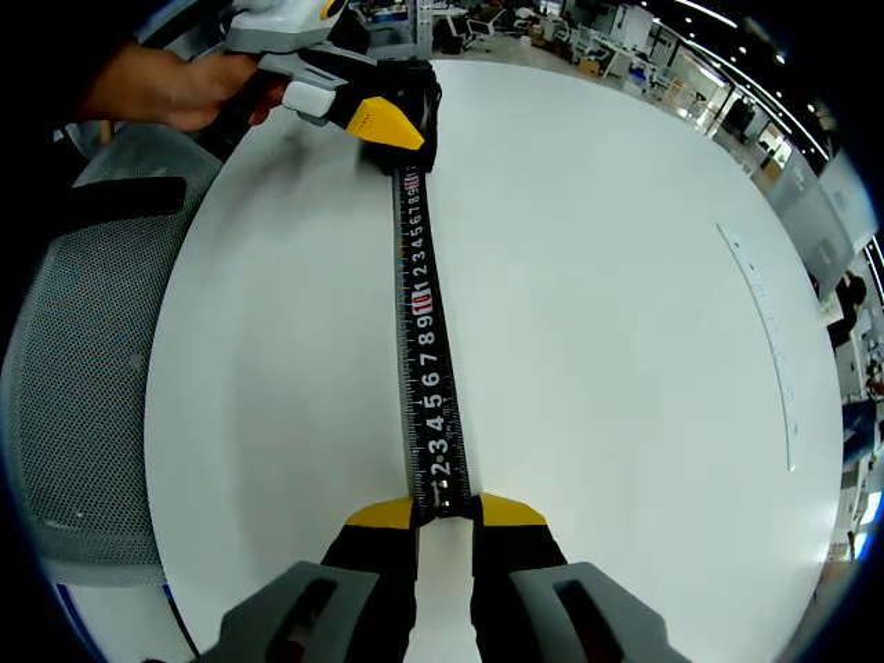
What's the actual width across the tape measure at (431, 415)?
approximately 2.2 centimeters
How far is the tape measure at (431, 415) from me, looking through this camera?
approximately 11.9 centimeters
